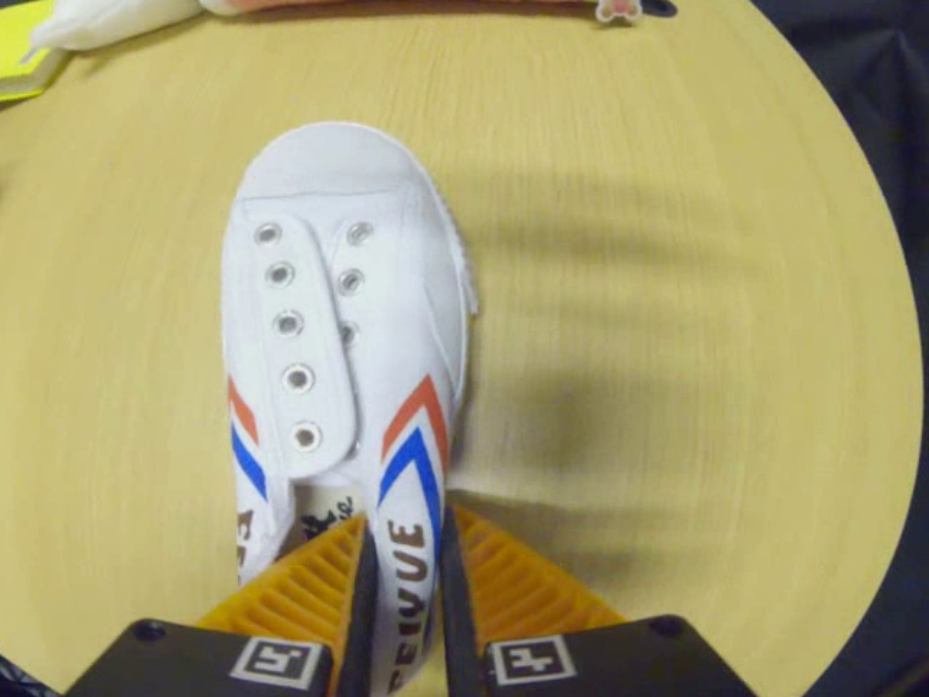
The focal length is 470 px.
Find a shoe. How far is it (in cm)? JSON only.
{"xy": [349, 285], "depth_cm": 14.1}
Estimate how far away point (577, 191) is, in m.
0.195
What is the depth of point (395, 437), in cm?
12.7
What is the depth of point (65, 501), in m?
0.163
